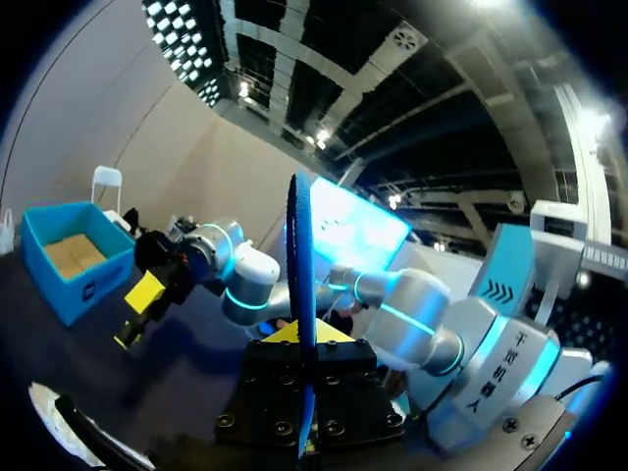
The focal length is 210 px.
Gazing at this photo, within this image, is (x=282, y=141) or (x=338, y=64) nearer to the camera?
(x=338, y=64)

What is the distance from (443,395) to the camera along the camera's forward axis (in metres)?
0.337

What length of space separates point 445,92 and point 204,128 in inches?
216.73

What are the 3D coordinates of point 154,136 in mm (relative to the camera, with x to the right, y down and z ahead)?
(-1722, -1131, 1567)

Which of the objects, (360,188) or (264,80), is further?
(360,188)

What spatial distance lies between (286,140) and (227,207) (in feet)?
25.891

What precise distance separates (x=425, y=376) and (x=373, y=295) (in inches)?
11.57

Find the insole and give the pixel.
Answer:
(299, 264)

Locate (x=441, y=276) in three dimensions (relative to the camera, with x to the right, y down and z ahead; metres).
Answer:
(1.764, 0.491, 2.421)

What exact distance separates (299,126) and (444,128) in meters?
6.024

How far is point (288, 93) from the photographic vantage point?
6.342m

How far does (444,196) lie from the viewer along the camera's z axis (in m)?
6.530

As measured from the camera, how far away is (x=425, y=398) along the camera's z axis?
0.367 metres

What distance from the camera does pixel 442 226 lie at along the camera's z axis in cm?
769.3

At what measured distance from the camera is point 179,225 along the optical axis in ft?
4.845

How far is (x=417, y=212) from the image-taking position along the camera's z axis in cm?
846.5

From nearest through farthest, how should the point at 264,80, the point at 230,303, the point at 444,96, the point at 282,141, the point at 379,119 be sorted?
1. the point at 230,303
2. the point at 444,96
3. the point at 379,119
4. the point at 264,80
5. the point at 282,141

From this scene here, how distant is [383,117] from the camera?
559.0cm
